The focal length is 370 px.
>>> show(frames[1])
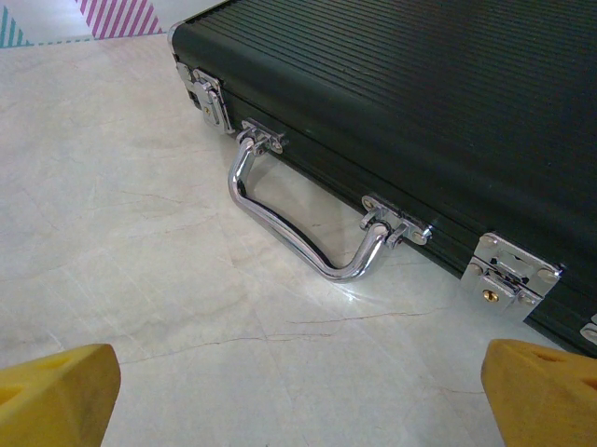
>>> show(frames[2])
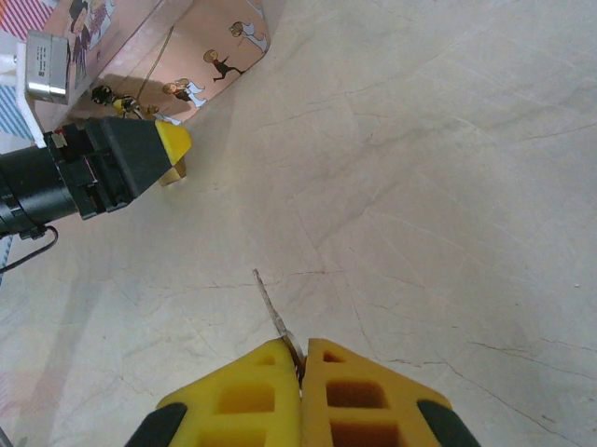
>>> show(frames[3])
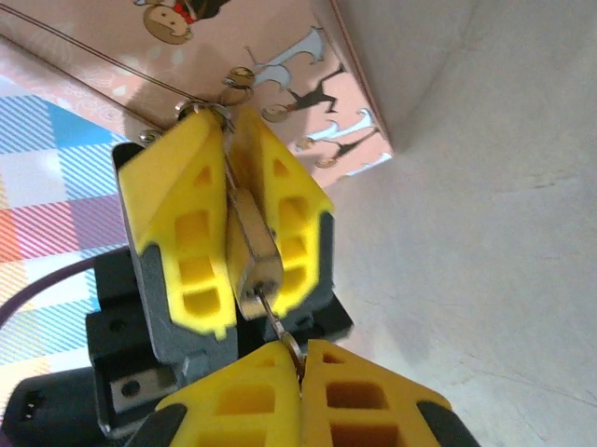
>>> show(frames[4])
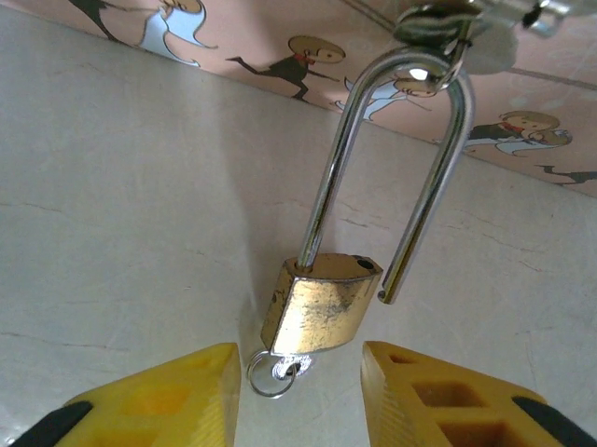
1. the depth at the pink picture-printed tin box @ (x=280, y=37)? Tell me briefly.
Depth: 8.2cm.
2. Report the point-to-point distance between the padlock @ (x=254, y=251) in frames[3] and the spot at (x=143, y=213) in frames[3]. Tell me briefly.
Around 3.1cm, point to point.
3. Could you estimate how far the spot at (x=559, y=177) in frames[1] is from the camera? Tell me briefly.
I'd estimate 12.2cm.
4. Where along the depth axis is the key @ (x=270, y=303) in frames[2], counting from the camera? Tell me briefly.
I'd estimate 24.1cm.
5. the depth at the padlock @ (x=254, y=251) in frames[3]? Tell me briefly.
That's 9.4cm.
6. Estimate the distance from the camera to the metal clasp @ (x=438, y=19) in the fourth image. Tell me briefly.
6.1cm or so.
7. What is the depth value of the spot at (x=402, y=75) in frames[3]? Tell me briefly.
That's 20.8cm.
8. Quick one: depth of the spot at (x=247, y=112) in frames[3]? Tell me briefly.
Looks like 10.7cm.
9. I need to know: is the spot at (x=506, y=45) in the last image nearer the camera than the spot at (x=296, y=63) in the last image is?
yep
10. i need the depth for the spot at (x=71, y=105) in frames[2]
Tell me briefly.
It's roughly 28.9cm from the lens.
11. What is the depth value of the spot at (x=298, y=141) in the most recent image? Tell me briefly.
Approximately 11.6cm.
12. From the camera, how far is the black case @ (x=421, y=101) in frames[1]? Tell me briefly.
Maybe 15.5cm.
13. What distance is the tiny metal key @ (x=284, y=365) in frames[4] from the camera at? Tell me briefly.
Around 11.2cm.
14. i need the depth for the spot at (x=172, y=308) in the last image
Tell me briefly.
Somewhere near 10.7cm.
